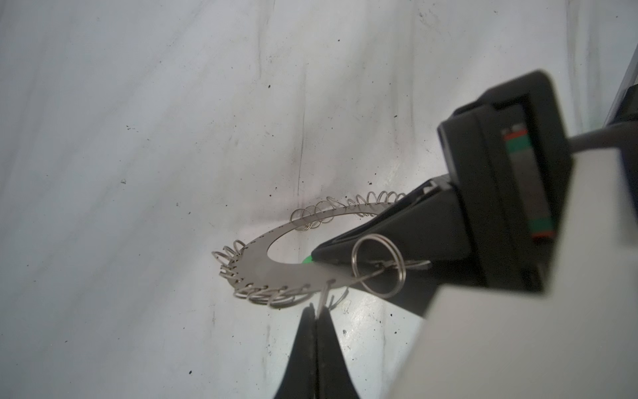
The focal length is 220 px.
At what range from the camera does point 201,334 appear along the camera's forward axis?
20.8 cm

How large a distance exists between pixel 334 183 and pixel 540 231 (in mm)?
179

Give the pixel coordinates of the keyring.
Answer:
(253, 264)

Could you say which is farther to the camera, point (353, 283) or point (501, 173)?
point (353, 283)

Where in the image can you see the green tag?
[307,258]

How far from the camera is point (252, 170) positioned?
23.0 cm

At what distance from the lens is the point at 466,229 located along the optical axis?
0.078m

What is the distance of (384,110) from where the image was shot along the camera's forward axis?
0.846 ft

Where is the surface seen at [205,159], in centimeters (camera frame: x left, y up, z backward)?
(11.0, 3.2, -22.5)

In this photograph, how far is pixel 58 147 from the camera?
0.208 meters

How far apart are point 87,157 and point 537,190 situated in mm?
318

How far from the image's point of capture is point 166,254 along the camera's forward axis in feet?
0.693

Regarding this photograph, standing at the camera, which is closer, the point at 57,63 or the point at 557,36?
the point at 57,63

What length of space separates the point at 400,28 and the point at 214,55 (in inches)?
8.67

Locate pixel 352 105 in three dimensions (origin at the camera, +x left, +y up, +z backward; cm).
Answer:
(-4.2, 9.3, -25.3)

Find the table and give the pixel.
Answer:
[138,155]

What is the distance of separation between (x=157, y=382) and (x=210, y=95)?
256 mm

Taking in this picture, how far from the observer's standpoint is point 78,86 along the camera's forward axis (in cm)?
21.6

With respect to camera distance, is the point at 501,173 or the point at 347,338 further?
the point at 347,338

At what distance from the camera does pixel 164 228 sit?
21.3 centimetres
